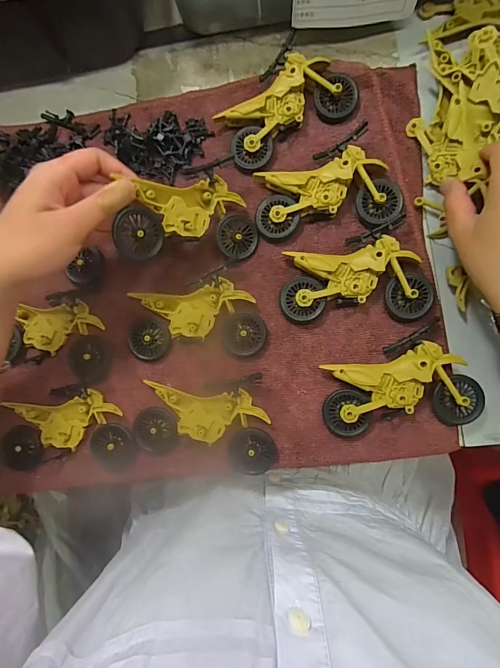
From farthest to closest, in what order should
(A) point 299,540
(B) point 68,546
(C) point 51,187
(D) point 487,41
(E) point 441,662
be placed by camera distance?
(B) point 68,546 > (D) point 487,41 > (A) point 299,540 > (C) point 51,187 > (E) point 441,662

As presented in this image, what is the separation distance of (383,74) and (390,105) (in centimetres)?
2.7

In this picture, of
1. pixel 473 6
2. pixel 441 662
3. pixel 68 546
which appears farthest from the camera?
pixel 68 546

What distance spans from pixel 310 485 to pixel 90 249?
0.292 metres

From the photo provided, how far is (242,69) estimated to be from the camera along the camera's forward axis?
0.340 meters

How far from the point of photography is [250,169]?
1.030ft

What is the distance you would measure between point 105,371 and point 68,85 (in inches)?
11.03

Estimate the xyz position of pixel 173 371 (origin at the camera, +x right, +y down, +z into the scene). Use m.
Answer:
(-0.067, 0.033, 0.312)

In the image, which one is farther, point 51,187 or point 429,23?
point 429,23

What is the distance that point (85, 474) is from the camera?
1.003ft

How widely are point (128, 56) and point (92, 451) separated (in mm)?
368

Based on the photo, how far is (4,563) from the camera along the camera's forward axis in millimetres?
211

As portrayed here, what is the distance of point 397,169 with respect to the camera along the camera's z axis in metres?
0.310

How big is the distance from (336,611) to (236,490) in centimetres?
13.8

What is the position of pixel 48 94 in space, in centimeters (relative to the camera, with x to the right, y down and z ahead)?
(-19.7, -23.2, 35.0)

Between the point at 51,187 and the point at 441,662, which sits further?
the point at 51,187

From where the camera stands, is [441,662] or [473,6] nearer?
[441,662]

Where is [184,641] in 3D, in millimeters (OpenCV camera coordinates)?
(-32, 151, 173)

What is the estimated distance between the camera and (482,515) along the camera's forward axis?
57.9cm

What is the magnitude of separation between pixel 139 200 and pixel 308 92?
0.179 metres

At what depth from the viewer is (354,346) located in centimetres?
30.0

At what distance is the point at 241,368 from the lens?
30.7cm

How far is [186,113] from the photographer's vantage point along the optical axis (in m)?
0.328
